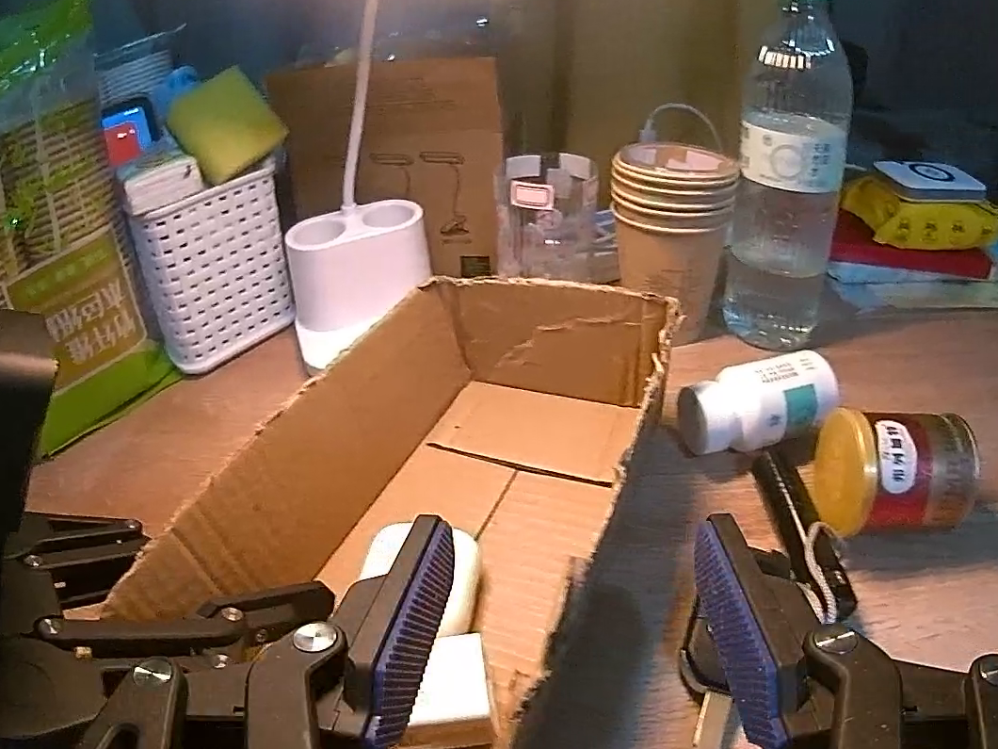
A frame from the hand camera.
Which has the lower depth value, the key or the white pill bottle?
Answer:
the key
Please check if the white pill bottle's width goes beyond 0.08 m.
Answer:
no
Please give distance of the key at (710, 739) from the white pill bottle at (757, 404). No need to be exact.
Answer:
~0.15 m
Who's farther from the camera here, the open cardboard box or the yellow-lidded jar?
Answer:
the open cardboard box
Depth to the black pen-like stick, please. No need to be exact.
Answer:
~0.22 m
